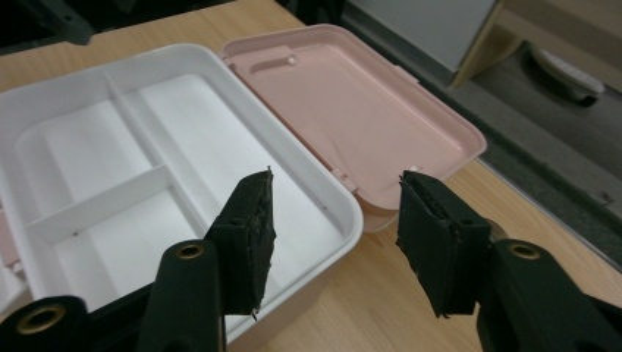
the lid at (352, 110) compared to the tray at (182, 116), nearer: The tray
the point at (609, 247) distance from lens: 104 centimeters
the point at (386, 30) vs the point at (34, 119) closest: The point at (34, 119)
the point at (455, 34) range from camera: 133 centimeters
